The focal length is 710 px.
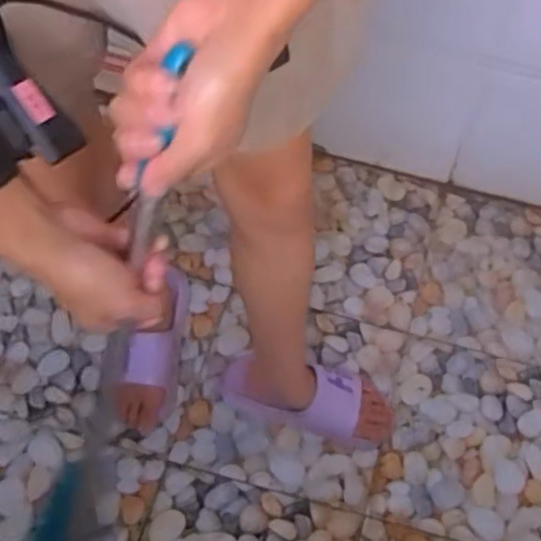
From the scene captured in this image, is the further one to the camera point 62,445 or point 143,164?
point 62,445

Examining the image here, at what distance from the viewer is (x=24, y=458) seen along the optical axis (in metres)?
1.076

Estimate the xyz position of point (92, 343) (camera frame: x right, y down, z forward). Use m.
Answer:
(-0.281, 0.118, 1.157)

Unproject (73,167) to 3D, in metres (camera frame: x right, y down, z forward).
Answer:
(-0.182, -0.095, 0.693)

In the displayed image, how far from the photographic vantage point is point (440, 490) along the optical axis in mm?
1028

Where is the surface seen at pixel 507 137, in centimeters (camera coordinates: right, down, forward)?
(41.8, -23.4, 124.3)

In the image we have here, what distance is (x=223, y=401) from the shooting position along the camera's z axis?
1.103m

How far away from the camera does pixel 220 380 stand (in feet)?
3.665

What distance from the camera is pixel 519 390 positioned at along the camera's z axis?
1.102 metres

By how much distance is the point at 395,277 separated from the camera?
1.210 metres

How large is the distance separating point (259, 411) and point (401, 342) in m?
0.261

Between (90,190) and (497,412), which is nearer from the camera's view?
(90,190)

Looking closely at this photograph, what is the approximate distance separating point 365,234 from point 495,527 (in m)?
0.534

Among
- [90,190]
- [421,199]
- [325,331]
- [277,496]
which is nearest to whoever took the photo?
[90,190]

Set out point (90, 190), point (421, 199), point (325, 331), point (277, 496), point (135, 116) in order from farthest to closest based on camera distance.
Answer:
1. point (421, 199)
2. point (325, 331)
3. point (277, 496)
4. point (90, 190)
5. point (135, 116)

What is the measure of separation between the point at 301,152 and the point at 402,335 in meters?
0.543

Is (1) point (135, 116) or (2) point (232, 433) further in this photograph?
(2) point (232, 433)

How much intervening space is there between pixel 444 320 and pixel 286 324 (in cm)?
39.9

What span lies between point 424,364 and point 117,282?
752mm

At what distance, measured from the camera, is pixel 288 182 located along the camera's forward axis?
70.7cm

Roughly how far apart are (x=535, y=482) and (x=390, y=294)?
1.256 ft

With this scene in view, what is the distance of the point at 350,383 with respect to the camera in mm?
1057

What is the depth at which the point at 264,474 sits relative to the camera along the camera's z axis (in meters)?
1.053
